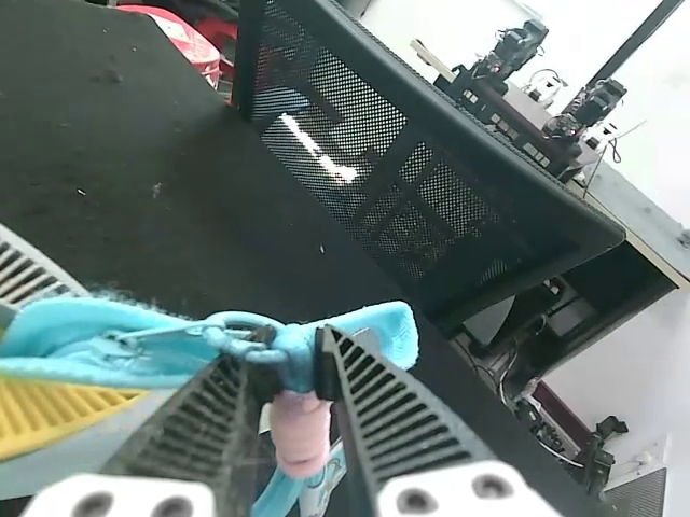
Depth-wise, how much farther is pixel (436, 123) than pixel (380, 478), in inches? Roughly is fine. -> 17
